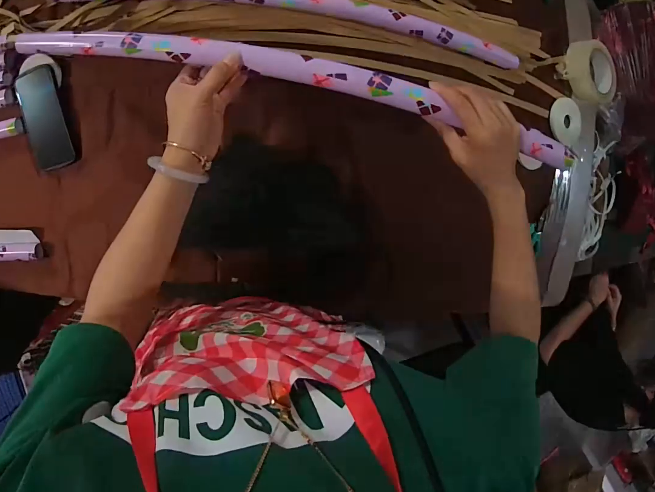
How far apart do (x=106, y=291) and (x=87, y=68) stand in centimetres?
35.7

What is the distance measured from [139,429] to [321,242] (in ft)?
1.431

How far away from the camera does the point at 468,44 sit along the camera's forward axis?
46.1cm

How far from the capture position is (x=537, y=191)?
2.474ft

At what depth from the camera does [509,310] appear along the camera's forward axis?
15.78 inches

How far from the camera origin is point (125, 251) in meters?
0.321

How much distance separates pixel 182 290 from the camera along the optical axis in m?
0.556

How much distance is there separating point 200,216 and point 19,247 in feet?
1.096

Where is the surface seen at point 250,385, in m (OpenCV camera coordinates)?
(-0.055, 0.110, 0.273)

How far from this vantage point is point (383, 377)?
0.928 ft

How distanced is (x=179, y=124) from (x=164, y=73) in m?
0.192

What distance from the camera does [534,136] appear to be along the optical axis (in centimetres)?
37.5

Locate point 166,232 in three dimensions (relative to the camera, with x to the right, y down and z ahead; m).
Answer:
(-0.158, -0.013, 0.345)

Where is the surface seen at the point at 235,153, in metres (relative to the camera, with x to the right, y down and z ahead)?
(-0.126, -0.130, 0.498)

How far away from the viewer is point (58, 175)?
465 mm

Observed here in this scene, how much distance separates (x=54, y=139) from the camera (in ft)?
1.428
